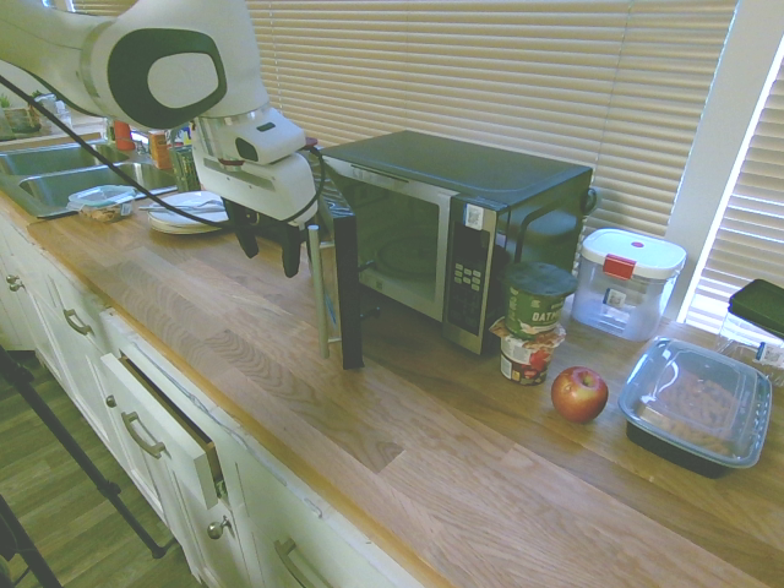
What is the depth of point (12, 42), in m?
0.432
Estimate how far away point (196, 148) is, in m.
0.616
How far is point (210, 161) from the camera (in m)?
0.616
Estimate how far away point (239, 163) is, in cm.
56.0
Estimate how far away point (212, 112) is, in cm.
51.2
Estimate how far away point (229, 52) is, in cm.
48.2
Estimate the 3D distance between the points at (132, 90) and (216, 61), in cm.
8.3
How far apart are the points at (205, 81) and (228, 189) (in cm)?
17.9
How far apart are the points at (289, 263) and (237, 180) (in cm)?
12.2
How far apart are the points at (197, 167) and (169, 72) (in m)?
0.219
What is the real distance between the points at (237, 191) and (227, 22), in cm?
19.6
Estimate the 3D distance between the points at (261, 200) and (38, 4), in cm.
26.7
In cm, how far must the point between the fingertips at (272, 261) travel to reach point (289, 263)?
5.6
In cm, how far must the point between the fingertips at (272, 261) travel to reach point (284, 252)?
6.3
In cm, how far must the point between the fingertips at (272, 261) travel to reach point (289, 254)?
6.5
